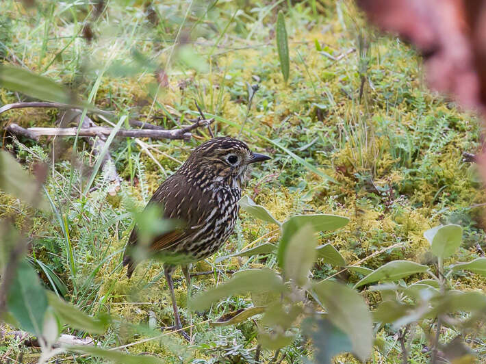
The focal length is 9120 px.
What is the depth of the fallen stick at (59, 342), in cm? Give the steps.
Edge pixels: (13, 337), (99, 343)
Real size ≈ 6.4 cm
Size in pixels = √((99 − 13)² + (343 − 337)²) = 86 px
Depth = focal length × real size / size in pixels = 9120 × 6.4 / 86 = 678.7 cm
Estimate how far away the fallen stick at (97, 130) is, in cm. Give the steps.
Edge pixels: (6, 129), (210, 125)
Real size ≈ 15.5 cm
Size in pixels = √((210 − 6)² + (129 − 125)²) = 204 px
Depth = focal length × real size / size in pixels = 9120 × 15.5 / 204 = 692.9 cm
